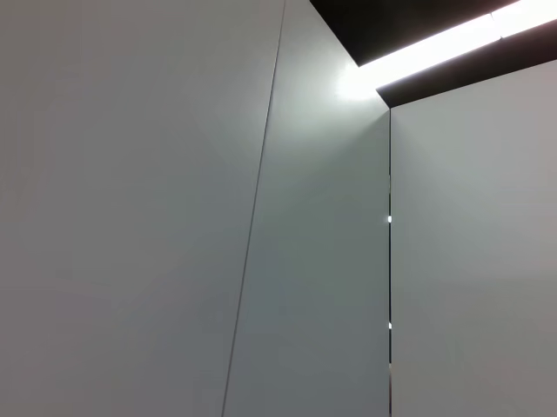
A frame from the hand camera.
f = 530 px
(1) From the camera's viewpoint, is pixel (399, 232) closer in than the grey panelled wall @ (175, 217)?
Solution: No.
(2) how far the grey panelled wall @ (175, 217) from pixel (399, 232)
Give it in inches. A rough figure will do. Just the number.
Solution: 24
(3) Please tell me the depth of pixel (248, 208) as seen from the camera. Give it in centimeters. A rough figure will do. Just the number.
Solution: 69
